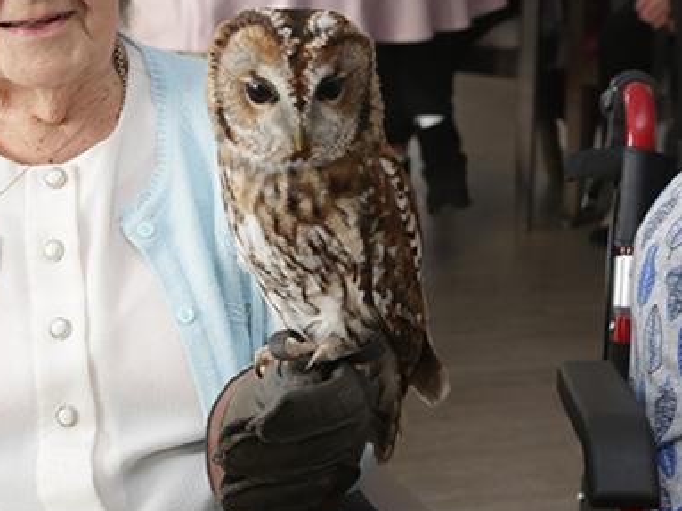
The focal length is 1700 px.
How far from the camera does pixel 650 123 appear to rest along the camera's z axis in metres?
1.93

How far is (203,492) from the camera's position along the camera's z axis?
1442mm

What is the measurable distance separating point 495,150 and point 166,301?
151 inches

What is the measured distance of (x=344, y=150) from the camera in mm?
1040

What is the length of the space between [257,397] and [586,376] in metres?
0.48

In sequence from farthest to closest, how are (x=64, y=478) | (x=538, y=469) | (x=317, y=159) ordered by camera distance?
(x=538, y=469)
(x=64, y=478)
(x=317, y=159)

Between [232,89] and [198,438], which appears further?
[198,438]

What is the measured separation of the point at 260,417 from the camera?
1140 millimetres

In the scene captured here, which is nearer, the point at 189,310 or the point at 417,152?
the point at 189,310

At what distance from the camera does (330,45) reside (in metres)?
0.99

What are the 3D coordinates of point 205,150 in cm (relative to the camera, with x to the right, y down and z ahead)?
(-12, -9, 150)

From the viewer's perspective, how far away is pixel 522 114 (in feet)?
14.4

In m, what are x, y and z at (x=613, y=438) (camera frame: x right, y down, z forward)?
(0.24, 0.16, 1.46)

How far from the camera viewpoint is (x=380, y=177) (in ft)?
3.55

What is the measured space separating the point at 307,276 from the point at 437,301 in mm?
2876

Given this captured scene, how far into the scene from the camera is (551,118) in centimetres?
458

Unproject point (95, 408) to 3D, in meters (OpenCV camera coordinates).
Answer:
(-0.20, 0.13, 1.43)

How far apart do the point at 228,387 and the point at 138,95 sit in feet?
1.02

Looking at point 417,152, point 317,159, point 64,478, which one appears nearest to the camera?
point 317,159

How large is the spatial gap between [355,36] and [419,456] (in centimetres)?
222

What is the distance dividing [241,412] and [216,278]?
0.26 metres

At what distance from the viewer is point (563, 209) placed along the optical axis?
181 inches

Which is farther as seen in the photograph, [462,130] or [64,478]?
[462,130]
